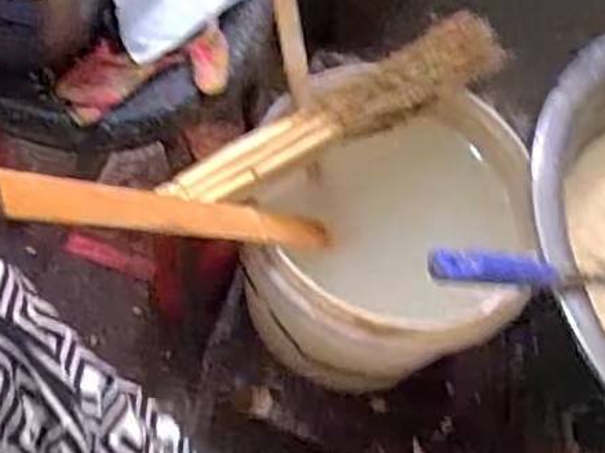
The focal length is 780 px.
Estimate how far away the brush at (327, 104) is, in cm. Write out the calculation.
Edges: (156, 194), (496, 36)
Actual span parallel to the image plane ≈ 31.5 cm
Span in pixels = √((496 − 156)² + (194 − 36)²) = 375 px
Distance = focal length × actual span / span in pixels = 780 × 31.5 / 375 = 65.5 cm
